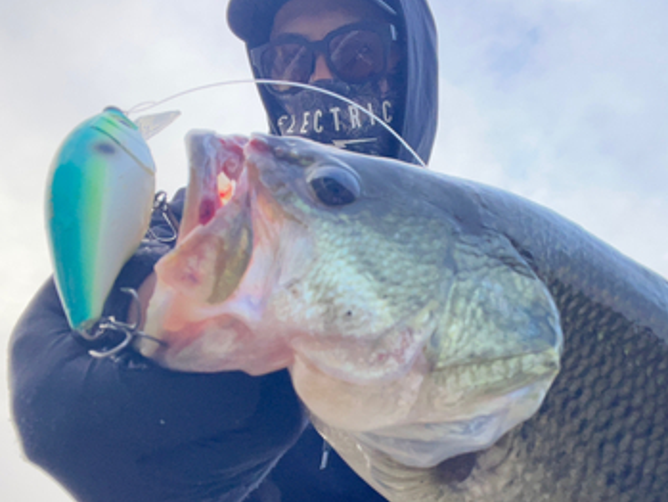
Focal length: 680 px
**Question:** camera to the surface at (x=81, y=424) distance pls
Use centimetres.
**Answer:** 33.4

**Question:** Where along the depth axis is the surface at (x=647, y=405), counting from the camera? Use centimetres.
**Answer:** 34.9

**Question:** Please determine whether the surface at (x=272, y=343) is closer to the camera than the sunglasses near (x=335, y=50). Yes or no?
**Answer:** yes

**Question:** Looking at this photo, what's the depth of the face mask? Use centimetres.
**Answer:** 66.9

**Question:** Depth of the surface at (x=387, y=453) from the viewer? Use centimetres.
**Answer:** 31.8

